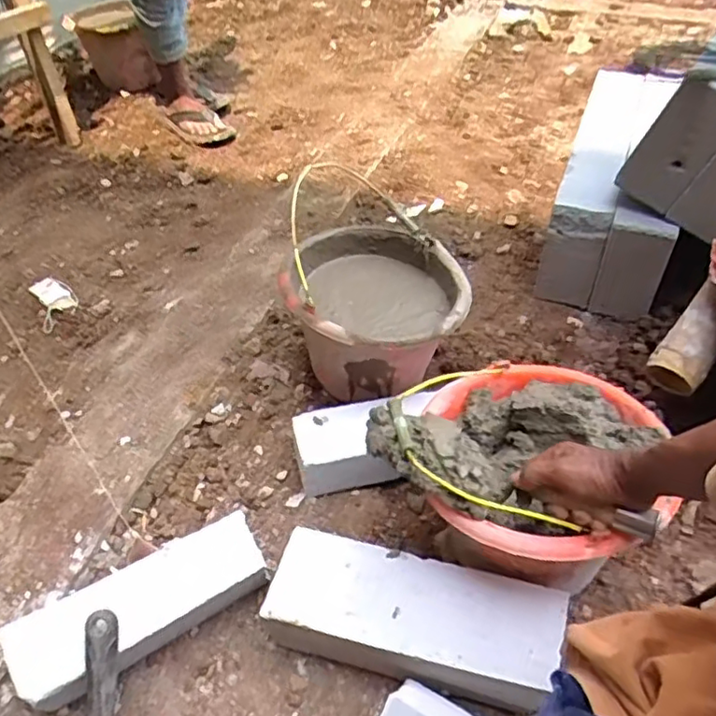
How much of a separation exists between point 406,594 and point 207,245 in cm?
95.7

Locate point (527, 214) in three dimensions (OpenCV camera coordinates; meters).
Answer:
(0.401, -0.339, 1.491)

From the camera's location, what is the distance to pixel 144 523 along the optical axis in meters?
0.911

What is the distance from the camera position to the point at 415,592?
2.330 ft

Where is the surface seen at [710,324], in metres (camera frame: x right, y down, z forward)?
(0.516, -0.049, 0.922)

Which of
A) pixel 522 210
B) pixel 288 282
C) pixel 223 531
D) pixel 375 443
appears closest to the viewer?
pixel 375 443

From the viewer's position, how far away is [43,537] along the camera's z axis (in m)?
0.878

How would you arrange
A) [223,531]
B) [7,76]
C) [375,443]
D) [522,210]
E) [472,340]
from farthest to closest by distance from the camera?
[7,76]
[522,210]
[472,340]
[223,531]
[375,443]

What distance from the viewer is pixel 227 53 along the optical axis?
2.449 m

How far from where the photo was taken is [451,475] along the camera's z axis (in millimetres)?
660

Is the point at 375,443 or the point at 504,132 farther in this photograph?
the point at 504,132

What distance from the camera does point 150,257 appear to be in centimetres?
140.4

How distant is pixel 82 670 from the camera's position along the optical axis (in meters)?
0.677

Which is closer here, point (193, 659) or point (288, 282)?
point (193, 659)

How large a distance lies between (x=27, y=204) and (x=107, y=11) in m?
0.915

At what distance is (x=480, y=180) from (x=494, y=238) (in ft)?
0.962

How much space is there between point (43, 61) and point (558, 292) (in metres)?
1.502

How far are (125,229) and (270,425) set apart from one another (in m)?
0.731

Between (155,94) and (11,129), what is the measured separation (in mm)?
464

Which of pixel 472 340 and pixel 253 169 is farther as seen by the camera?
pixel 253 169

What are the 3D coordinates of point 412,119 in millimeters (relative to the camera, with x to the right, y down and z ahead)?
(171, -747, 1971)

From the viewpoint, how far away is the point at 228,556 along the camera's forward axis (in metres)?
0.763

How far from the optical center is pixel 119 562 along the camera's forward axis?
0.870 meters
